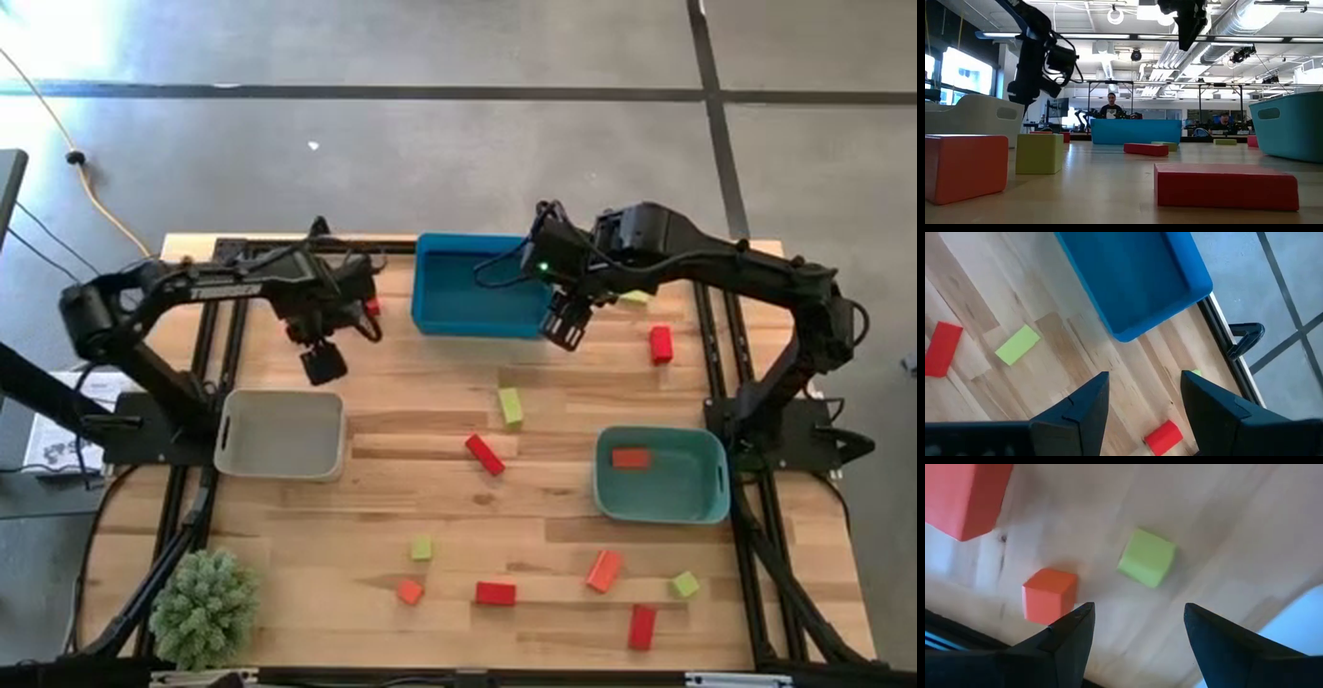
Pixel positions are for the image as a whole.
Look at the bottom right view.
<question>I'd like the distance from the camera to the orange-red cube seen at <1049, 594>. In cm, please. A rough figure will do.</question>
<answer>Maybe 13 centimeters.</answer>
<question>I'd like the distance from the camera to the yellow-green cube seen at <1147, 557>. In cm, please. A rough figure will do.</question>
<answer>Maybe 13 centimeters.</answer>
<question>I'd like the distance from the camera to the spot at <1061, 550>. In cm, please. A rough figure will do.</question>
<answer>Maybe 15 centimeters.</answer>
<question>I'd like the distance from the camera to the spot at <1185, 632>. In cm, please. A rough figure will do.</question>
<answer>Maybe 17 centimeters.</answer>
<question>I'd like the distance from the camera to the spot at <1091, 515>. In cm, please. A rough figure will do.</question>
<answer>Maybe 13 centimeters.</answer>
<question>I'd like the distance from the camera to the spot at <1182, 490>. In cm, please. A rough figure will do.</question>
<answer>Maybe 12 centimeters.</answer>
